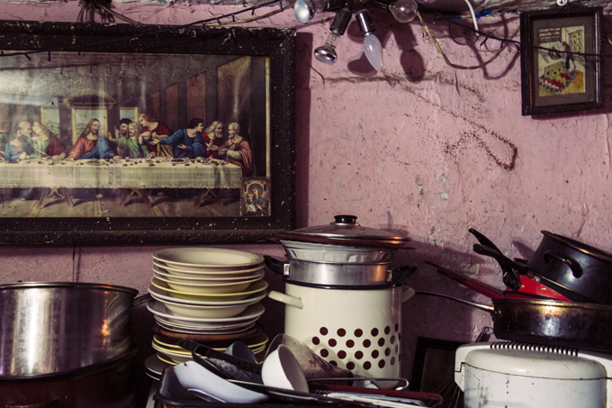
**Question:** The point at (580, 218) and the white enamel pot seen at (348, 324): which is further from the camera?
A) the white enamel pot seen at (348, 324) B) the point at (580, 218)
**Answer:** B

**Question:** The frying pan seen at (497, 292) and the large stainless steel pot seen at (51, 325): which is further from the camera?
A) the large stainless steel pot B) the frying pan
**Answer:** B

**Question:** The point at (315, 126) and the pot lid with knob seen at (346, 234): which is further from the camera?
A) the pot lid with knob seen at (346, 234) B) the point at (315, 126)
**Answer:** B

**Question:** The serving ladle seen at (297, 383) and the point at (305, 98): which is further from the camera?
A) the serving ladle seen at (297, 383) B) the point at (305, 98)
**Answer:** B

**Question:** Where along the depth axis is the point at (197, 370), counting from the camera?
A) 1.14 m B) 2.26 m
**Answer:** A

